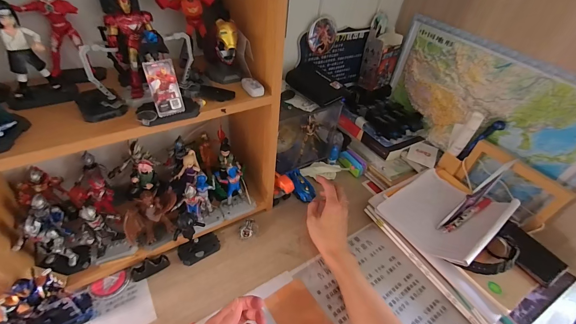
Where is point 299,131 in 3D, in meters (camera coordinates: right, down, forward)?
(0.027, -0.074, 0.668)

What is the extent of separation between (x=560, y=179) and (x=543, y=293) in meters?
0.204

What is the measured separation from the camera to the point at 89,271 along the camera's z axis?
0.417m

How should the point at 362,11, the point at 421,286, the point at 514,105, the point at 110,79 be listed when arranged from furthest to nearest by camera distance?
1. the point at 362,11
2. the point at 514,105
3. the point at 421,286
4. the point at 110,79

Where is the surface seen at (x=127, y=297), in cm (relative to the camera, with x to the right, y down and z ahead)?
(-24.3, 20.5, 42.0)

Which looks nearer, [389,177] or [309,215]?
[309,215]

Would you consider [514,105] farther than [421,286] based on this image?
Yes

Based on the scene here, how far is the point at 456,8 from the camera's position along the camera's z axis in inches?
22.34

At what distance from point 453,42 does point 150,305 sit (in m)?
0.742

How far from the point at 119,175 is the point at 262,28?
1.270 feet

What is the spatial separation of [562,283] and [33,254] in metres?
0.850

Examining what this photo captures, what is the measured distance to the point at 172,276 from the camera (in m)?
0.446

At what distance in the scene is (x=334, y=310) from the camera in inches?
17.00

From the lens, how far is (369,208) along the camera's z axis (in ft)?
1.826

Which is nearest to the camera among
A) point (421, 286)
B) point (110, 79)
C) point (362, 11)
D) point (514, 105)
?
point (110, 79)

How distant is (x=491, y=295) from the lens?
42.2cm

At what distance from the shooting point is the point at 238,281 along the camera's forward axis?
45.3 cm

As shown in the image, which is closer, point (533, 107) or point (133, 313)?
point (133, 313)

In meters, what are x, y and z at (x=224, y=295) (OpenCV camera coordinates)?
(-0.100, 0.210, 0.434)

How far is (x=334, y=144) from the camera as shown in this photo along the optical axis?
65.4cm

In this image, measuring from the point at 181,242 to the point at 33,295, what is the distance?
7.44 inches

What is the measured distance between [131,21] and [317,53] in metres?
0.379

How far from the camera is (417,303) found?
452 millimetres
